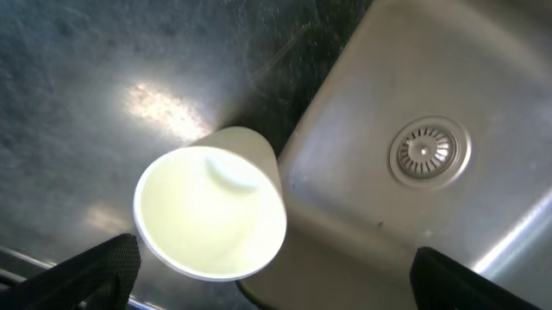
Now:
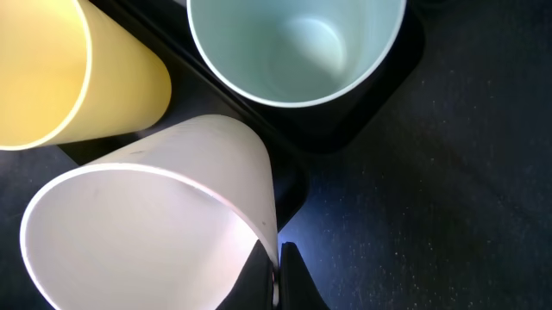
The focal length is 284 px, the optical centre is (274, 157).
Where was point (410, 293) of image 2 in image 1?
out of view
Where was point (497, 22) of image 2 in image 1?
out of view
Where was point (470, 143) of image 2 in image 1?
out of view
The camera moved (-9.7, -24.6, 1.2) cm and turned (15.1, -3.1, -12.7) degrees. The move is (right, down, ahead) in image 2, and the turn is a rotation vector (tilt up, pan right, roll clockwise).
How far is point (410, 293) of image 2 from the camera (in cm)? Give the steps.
In image 1: out of view, so can't triangulate
Estimated depth ≈ 18.1 cm
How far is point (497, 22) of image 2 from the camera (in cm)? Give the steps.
In image 1: out of view, so can't triangulate
Estimated depth ≈ 16.0 cm
